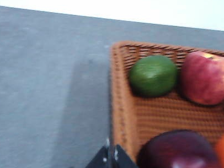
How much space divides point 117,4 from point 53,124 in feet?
1.573

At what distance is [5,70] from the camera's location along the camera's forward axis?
409 millimetres

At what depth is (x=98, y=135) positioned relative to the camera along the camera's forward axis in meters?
0.301

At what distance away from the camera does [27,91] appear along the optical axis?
0.366 meters

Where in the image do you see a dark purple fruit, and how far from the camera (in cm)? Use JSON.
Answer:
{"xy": [181, 164], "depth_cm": 18.9}

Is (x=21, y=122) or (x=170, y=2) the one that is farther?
(x=170, y=2)

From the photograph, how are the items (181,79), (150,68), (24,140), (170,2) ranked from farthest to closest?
(170,2) → (181,79) → (150,68) → (24,140)

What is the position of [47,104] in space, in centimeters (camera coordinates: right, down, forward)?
(-8.9, 2.8, 34.5)

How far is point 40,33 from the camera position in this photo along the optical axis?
1.858 ft

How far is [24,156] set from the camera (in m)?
0.263

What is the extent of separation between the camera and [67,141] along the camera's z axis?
0.288 m

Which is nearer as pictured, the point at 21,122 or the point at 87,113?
the point at 21,122

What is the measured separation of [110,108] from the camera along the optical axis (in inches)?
13.86

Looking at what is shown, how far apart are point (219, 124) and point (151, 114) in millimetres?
90

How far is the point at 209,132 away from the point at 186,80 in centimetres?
7.6

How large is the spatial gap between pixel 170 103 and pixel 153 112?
0.040 m

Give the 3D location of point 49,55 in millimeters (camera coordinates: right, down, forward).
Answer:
(-117, -53, 474)

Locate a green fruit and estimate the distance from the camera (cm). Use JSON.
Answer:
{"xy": [153, 76], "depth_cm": 33.3}

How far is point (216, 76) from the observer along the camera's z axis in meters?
0.325
